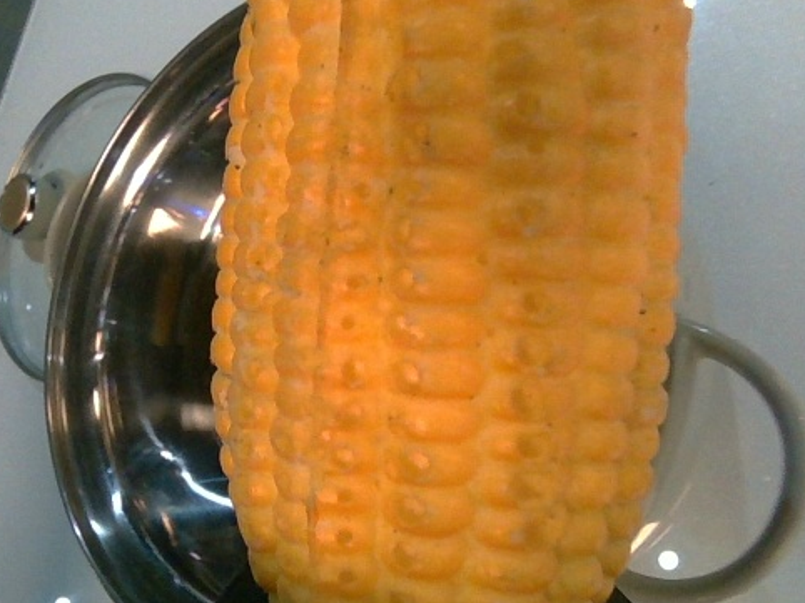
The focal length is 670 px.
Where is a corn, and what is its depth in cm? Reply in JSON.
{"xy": [448, 248], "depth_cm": 6.0}
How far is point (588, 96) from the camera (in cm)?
5.9
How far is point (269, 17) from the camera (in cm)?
6.7
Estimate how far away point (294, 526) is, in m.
0.066
